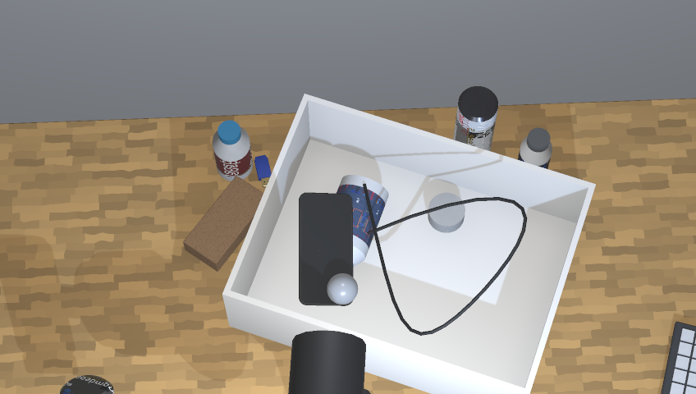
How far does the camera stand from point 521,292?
2.078m

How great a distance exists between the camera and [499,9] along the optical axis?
2.651 meters

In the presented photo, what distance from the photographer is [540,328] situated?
6.749 ft

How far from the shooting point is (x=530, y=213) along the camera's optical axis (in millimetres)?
2125

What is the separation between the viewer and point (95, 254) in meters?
2.106

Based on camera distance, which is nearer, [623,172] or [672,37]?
[623,172]

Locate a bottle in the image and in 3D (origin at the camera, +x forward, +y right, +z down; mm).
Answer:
(232, 151), at (2076, -153, -61)

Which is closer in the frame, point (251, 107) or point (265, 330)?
point (265, 330)

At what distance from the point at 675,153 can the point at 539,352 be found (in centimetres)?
41.1

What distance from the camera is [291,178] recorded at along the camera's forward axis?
212.8cm

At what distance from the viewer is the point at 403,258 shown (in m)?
2.098

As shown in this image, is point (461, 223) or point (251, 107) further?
point (251, 107)

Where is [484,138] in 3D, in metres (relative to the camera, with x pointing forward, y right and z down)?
(2.090, 0.183, -0.079)

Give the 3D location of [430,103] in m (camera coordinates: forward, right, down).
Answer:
(2.954, 0.156, -0.178)

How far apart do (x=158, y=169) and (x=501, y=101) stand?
3.230 ft

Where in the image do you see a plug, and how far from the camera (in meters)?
(263, 169), 2.147 meters

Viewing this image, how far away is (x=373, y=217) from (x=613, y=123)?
38.0 centimetres

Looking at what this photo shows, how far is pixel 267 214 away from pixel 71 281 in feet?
0.931

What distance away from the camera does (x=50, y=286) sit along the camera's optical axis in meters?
2.087
